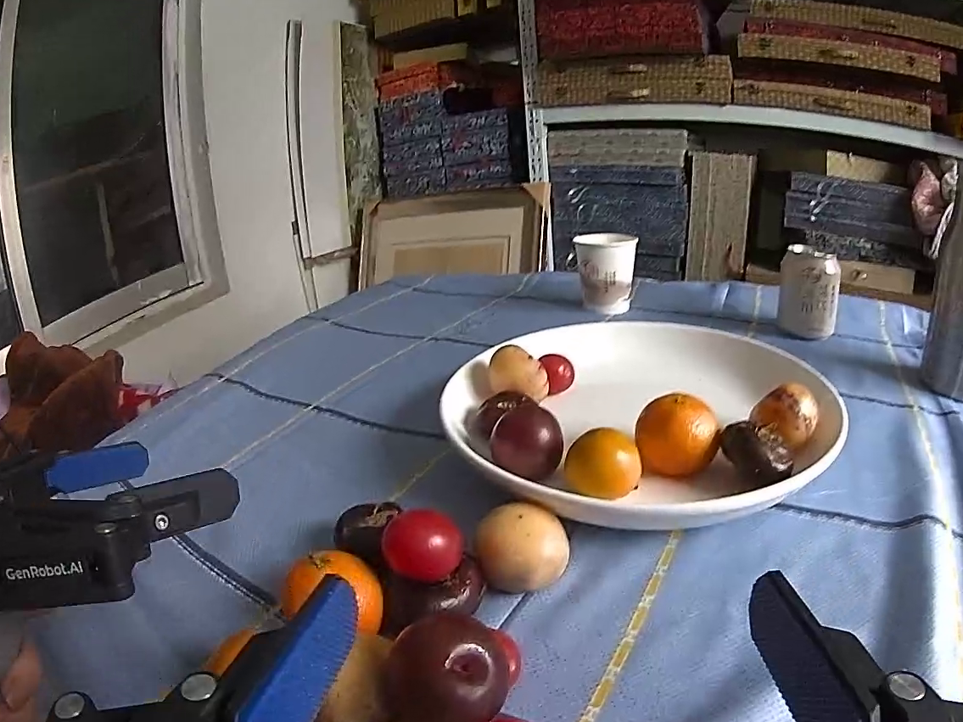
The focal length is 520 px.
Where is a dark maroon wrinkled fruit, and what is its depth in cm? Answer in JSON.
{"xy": [526, 440], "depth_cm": 27.4}
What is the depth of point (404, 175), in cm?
158.6
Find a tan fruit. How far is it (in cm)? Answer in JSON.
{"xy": [351, 719], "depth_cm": 14.7}
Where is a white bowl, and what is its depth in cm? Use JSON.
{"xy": [629, 364], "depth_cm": 41.9}
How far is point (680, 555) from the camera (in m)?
0.25
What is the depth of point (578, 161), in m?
1.34
